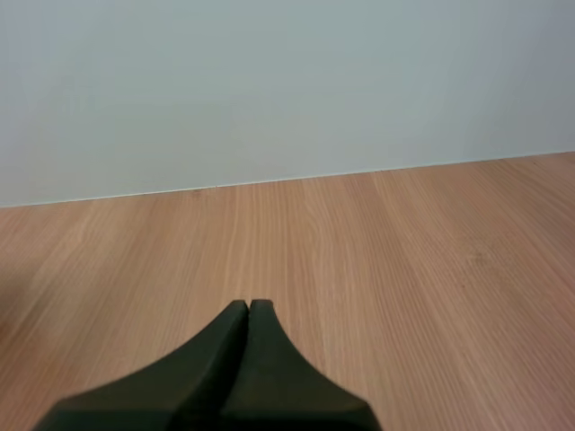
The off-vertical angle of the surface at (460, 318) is 90°.
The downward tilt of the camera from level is 36°.
